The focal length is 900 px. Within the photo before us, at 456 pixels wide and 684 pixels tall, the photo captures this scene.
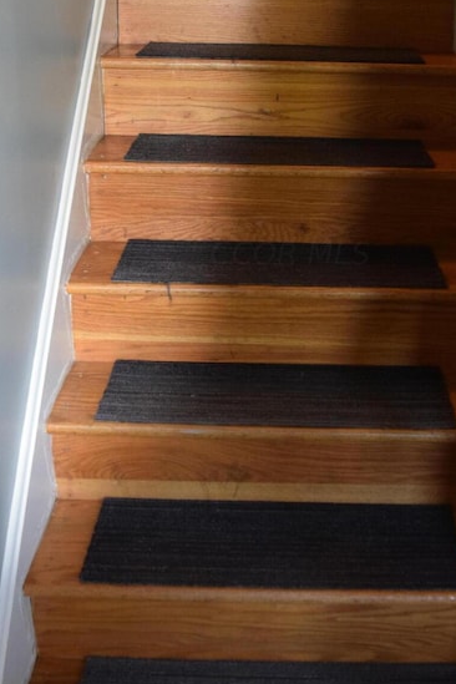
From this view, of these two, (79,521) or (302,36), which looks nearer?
(79,521)

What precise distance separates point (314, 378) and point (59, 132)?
27.3 inches

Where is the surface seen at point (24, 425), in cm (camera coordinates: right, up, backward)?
(-34, -14, -158)

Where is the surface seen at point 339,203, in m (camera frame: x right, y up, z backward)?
(0.24, 0.30, -1.93)

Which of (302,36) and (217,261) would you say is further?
(302,36)

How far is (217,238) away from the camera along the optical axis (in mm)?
1987

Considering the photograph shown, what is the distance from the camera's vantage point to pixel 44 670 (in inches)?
62.9

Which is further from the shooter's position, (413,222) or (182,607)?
(413,222)

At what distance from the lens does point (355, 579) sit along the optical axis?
1.52m

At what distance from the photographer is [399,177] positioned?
1.88 meters

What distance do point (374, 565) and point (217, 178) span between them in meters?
0.86

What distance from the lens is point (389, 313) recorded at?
5.77 feet

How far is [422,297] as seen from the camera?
1.72 meters

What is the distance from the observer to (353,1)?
224 cm

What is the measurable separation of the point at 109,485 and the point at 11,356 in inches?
13.5

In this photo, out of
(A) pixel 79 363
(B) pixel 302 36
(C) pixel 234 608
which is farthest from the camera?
(B) pixel 302 36

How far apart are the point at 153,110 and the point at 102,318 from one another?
0.60 m

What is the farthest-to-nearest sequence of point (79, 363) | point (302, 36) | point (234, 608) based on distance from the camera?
point (302, 36) > point (79, 363) > point (234, 608)

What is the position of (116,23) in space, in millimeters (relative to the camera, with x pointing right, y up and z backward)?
(-288, 819, -2270)

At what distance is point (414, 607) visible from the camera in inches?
59.0

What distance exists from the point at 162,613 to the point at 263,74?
120 cm

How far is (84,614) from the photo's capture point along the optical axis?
1554 mm

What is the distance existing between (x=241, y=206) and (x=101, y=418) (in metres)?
0.58
